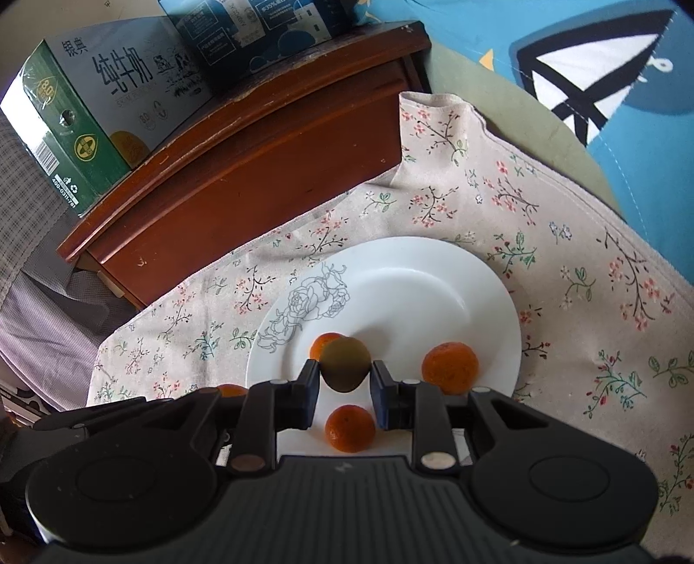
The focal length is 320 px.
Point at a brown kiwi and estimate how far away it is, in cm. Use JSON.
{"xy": [345, 359], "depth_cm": 14.3}
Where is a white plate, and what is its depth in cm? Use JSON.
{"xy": [406, 296], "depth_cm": 24.9}
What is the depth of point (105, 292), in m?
0.52
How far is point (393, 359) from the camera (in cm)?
22.2
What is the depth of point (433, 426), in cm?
7.1
